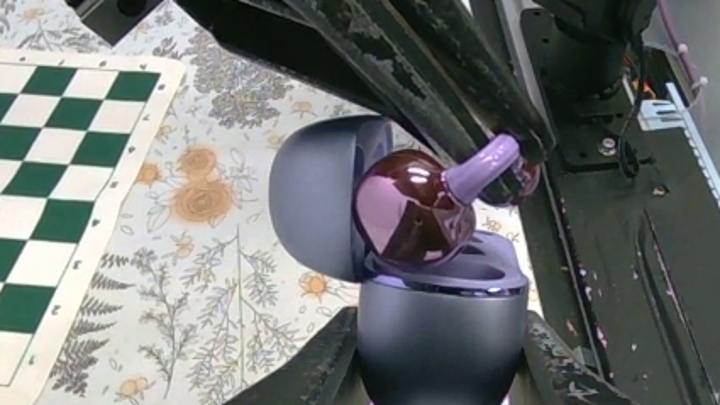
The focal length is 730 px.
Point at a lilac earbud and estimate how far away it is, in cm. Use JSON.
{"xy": [417, 194], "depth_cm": 10.5}
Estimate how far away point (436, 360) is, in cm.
10.9
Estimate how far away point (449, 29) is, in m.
0.101
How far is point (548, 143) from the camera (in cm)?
10.9
